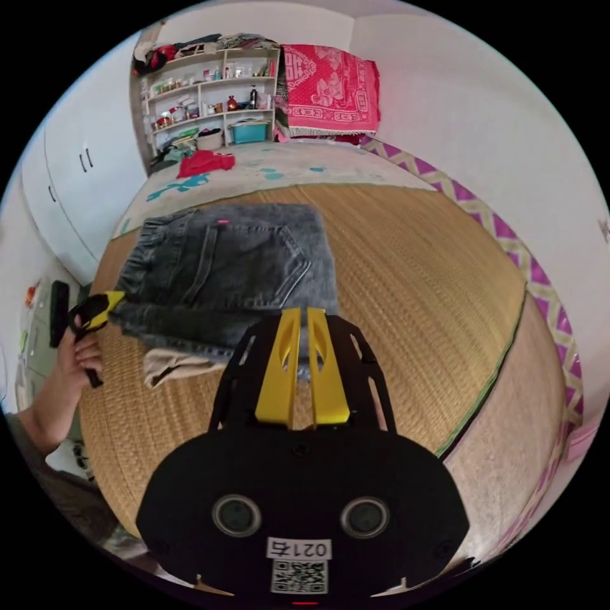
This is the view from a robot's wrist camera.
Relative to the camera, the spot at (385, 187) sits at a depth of 117.7 cm.
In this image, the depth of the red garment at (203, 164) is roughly 108.9 cm.
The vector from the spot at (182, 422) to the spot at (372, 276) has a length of 72.2 cm.
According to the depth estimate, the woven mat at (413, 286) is 61.4 cm from the camera.
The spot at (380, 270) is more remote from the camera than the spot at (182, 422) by 31.6 cm.
